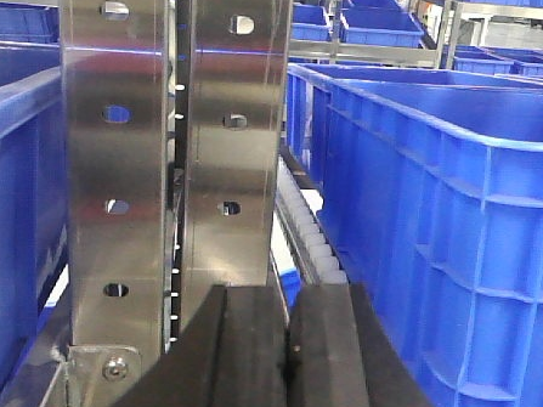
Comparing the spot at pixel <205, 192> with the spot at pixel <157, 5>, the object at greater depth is the spot at pixel <205, 192>.
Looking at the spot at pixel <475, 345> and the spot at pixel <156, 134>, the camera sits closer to the spot at pixel <156, 134>.
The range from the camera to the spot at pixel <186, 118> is 29.1 cm.
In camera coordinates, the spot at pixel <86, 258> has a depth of 29.8 cm.
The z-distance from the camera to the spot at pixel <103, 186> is 28.4 cm.
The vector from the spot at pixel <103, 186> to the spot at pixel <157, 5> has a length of 8.8 cm.
